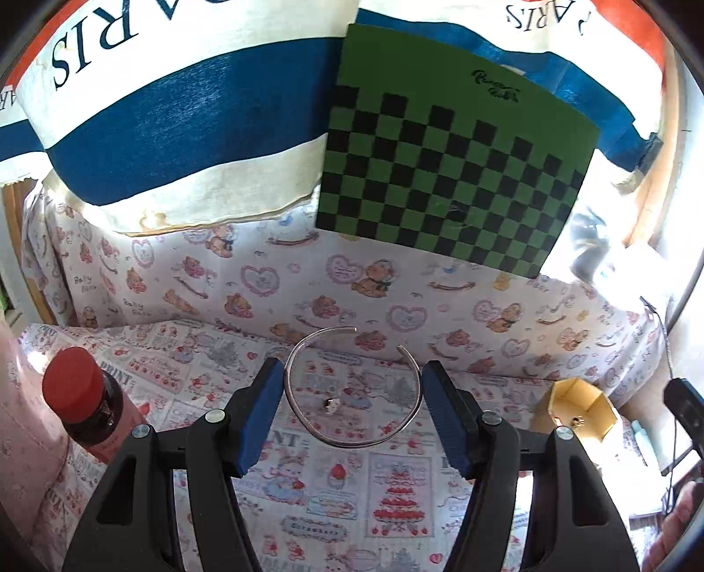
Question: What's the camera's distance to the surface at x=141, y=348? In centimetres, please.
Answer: Roughly 22.4 centimetres from the viewpoint.

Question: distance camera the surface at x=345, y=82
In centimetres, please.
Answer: 11.0 centimetres.

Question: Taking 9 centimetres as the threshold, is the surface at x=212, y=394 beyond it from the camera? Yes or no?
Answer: yes

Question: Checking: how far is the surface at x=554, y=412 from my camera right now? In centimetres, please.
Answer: About 23.2 centimetres.

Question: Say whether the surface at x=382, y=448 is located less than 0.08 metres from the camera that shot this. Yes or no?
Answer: no

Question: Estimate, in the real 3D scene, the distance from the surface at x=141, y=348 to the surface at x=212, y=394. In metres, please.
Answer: Roughly 0.115 metres.

